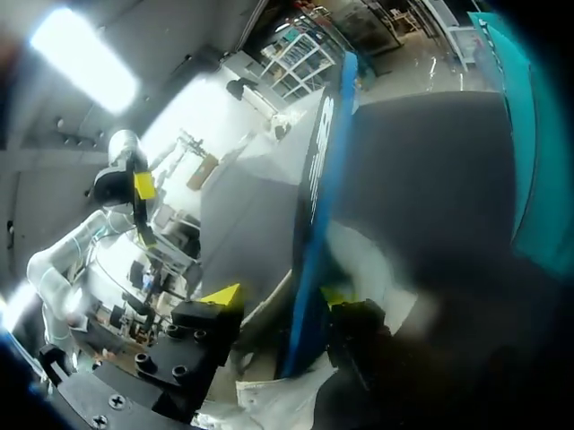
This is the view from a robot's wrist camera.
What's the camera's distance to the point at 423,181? Approx. 18 centimeters.
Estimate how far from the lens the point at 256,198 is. Approx. 58 centimeters.
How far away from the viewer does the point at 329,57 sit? Approx. 228 centimeters.
